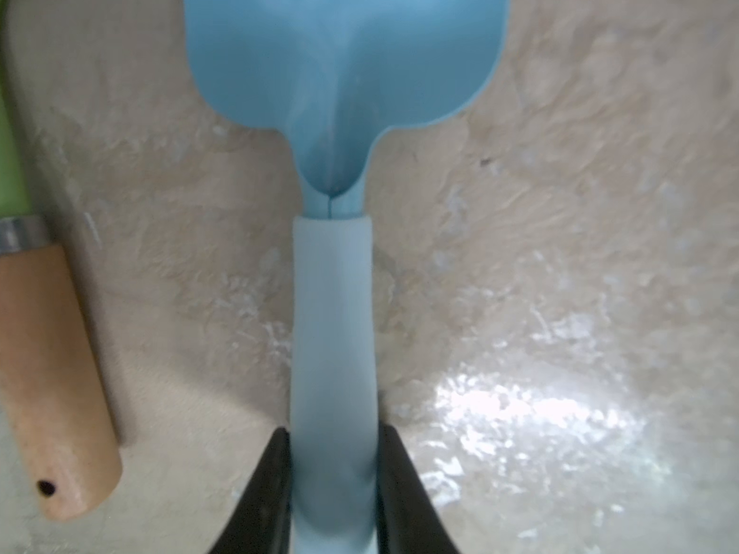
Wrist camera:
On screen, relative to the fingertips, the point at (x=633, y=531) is lower.
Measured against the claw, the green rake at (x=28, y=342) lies left.
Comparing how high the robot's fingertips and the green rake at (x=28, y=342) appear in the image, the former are lower.
